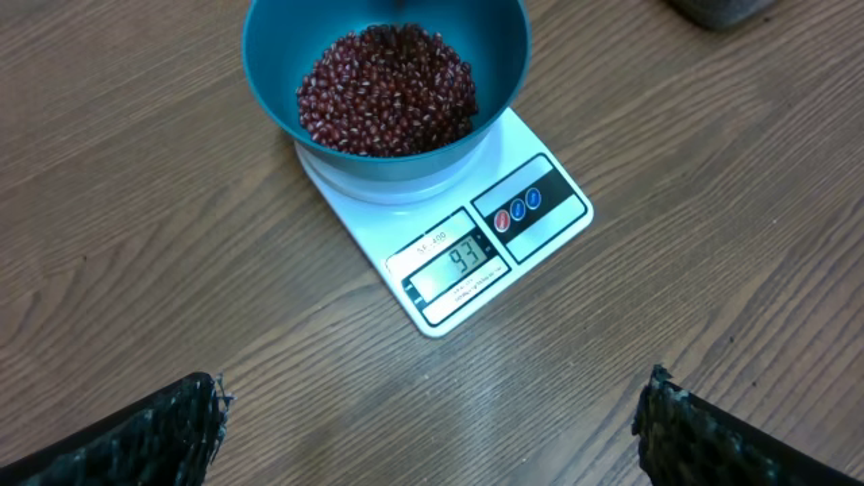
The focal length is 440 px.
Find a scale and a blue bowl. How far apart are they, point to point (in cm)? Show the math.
Scale: at (454, 230), depth: about 30.3 cm
Blue bowl: at (294, 27), depth: about 28.9 cm
Difference in the image plane: about 17.1 cm
Depth difference = 30.3 - 28.9 = 1.4 cm
Distance = sqrt(difference in the image plane^2 + depth difference^2) = sqrt(17.1^2 + 1.4^2) = 17.2 cm
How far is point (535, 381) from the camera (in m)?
0.292
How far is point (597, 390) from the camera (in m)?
0.291
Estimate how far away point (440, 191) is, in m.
0.300
